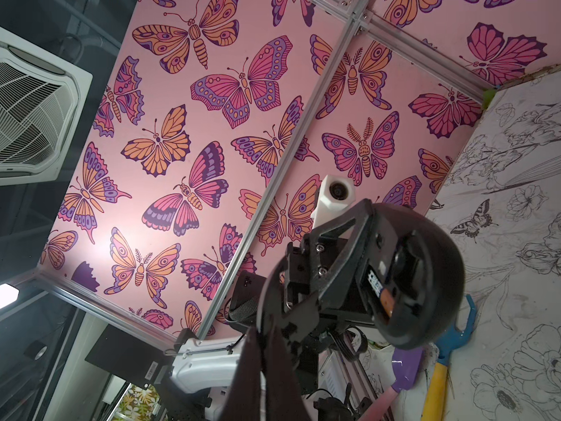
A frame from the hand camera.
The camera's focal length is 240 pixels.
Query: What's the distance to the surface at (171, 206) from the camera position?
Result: 688 mm.
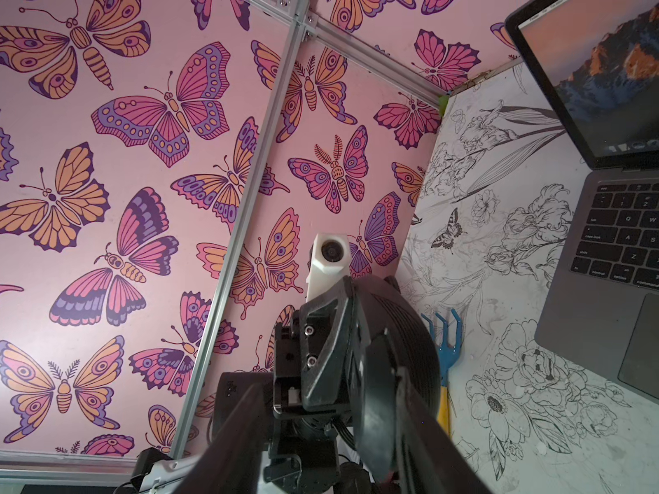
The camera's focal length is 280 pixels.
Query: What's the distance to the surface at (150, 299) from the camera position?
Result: 618 mm.
